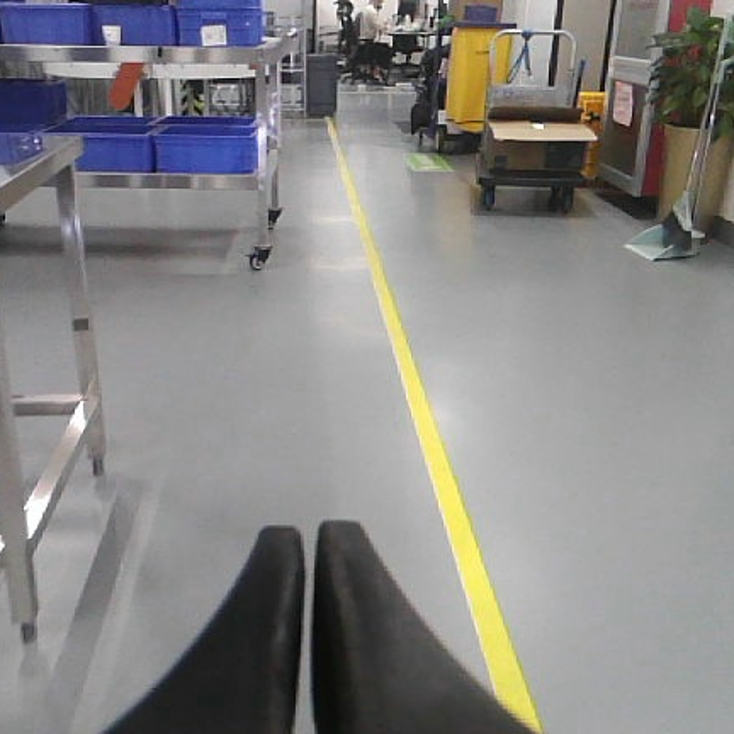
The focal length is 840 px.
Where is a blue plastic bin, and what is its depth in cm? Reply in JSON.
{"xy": [187, 148], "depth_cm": 348.5}
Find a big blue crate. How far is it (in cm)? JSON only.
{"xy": [194, 33], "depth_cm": 337.5}
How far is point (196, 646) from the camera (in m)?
0.083
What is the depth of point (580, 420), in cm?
227.7
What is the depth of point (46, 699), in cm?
135.4
